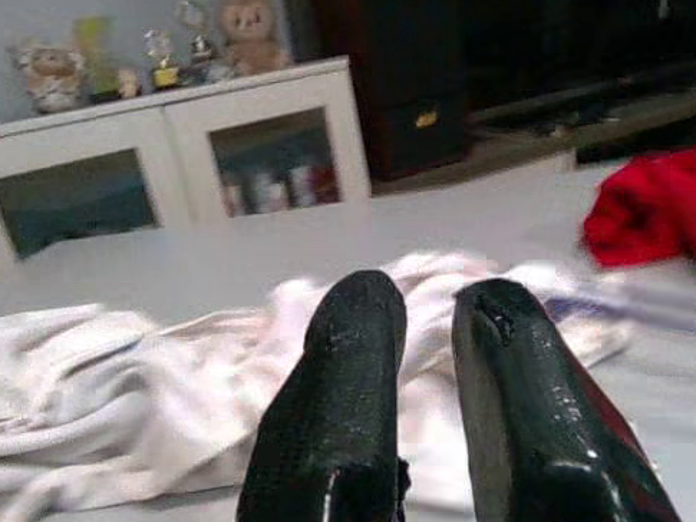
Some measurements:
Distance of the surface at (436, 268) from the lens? approx. 33.8 centimetres
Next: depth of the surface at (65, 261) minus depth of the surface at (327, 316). approx. 74.8 centimetres
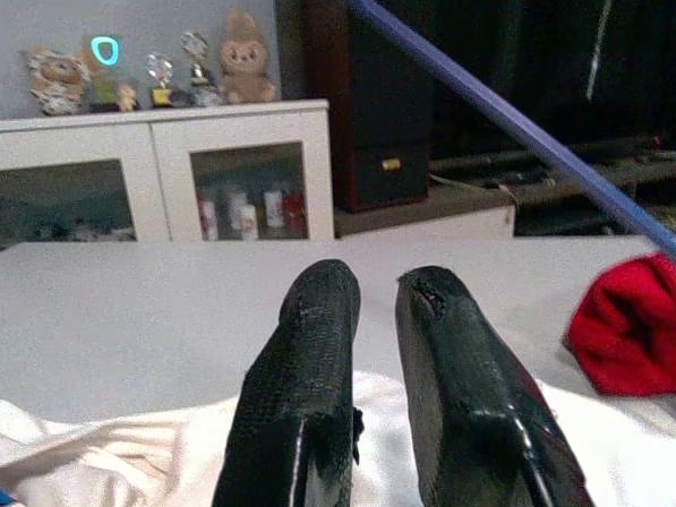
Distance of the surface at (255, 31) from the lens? approx. 127.3 centimetres
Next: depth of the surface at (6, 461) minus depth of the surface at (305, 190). approx. -88.8 centimetres
